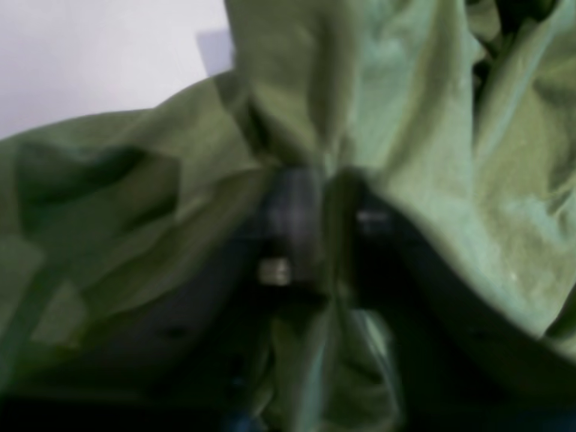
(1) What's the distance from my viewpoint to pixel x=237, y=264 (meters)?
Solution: Around 0.076 meters.
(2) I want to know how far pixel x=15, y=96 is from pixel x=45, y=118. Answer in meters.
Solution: Around 0.011 meters.
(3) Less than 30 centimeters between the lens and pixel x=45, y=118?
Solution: Yes.
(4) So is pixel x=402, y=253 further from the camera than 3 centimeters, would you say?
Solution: Yes.
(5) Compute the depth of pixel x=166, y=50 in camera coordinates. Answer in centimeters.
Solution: Around 12.7 centimeters.
